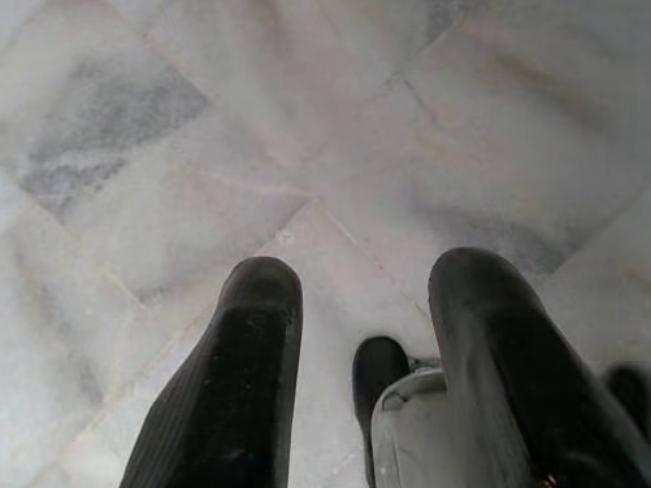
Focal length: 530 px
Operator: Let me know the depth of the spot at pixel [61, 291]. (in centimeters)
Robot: 65 centimeters
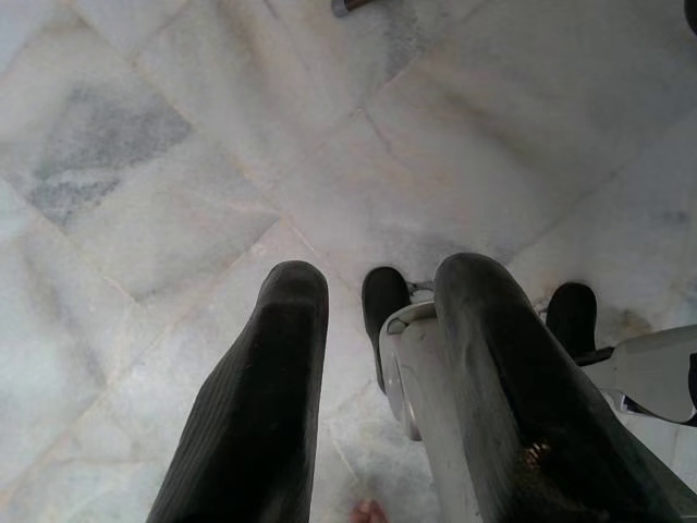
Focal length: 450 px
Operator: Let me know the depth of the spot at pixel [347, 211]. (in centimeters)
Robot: 64 centimeters
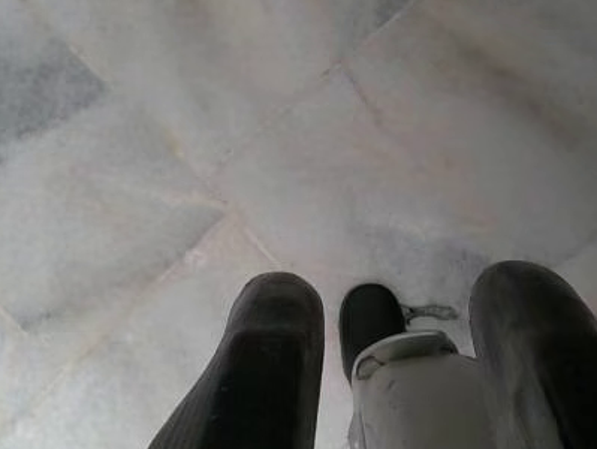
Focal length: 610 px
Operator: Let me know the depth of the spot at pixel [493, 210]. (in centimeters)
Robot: 62 centimeters
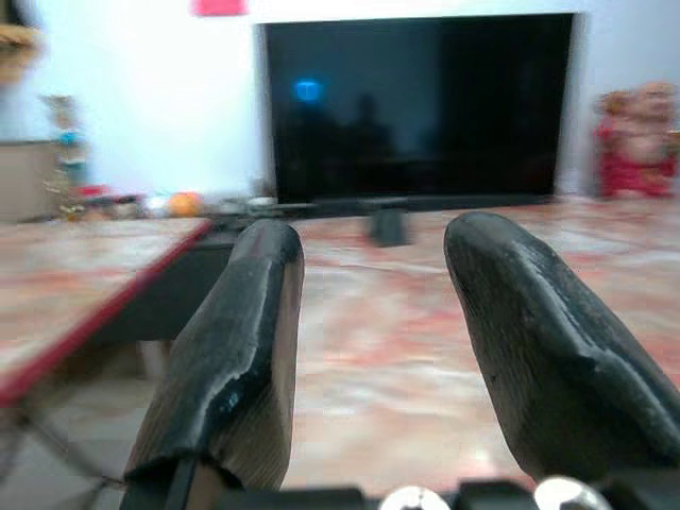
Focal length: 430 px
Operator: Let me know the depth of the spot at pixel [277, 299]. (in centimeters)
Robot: 7 centimeters
